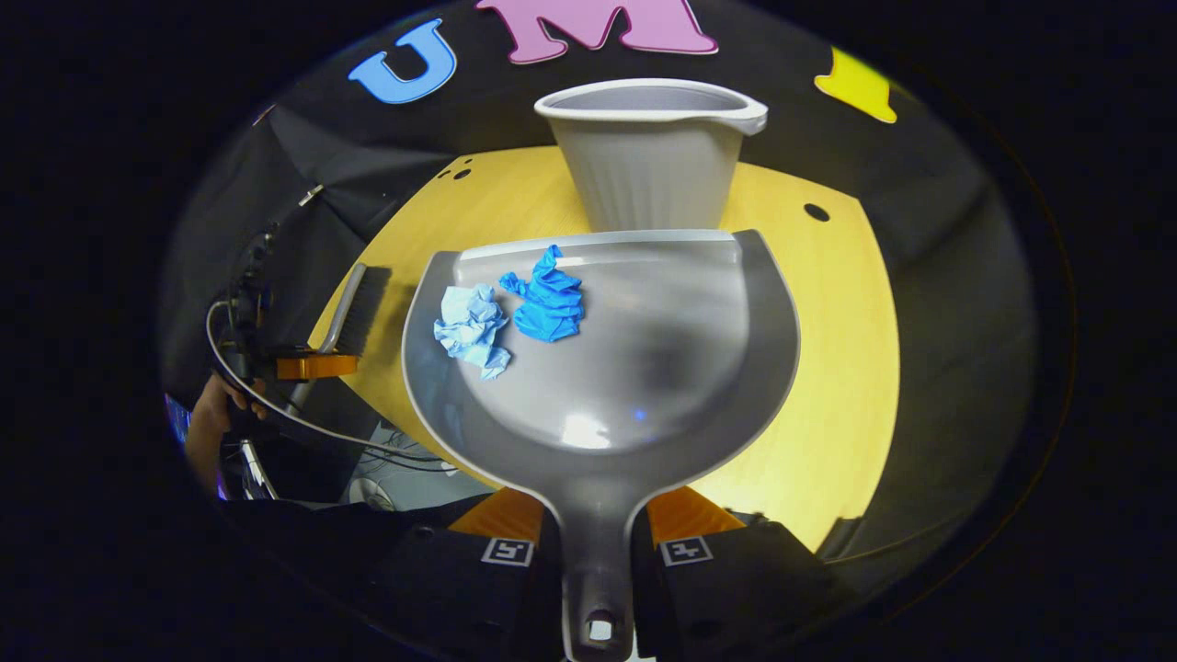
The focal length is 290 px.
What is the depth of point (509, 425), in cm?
14.4
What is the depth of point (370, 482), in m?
0.89
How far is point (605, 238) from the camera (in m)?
0.17
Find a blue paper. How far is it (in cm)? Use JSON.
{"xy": [549, 315], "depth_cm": 16.0}
